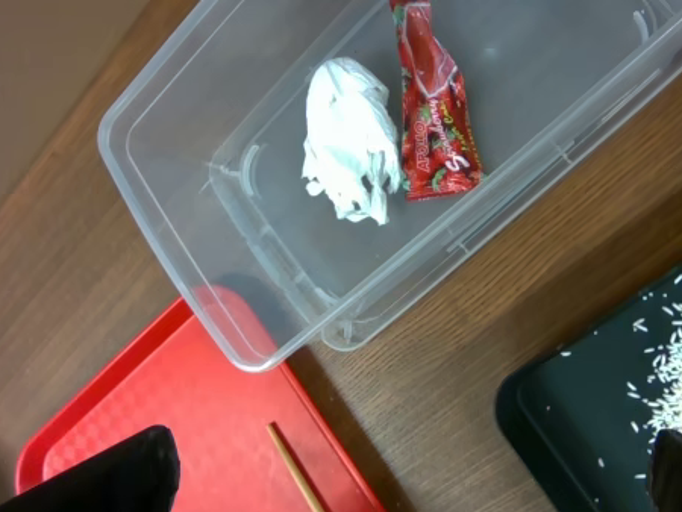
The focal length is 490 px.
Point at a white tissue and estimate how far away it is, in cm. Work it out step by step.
Location: (350, 138)
Endpoints: (350, 218), (358, 64)
Size in the image = √((358 - 350)² + (218 - 64)²) = 154 px
Real size ≈ 10.0 cm
Depth = focal length · real size / size in the image = 490 · 10.0 / 154 = 31.8 cm
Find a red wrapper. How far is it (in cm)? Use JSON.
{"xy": [441, 161], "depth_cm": 31.1}
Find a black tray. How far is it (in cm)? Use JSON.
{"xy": [566, 408], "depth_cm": 30.5}
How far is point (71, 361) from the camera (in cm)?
43.4
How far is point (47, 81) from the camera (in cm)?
40.5
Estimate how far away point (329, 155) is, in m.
0.324
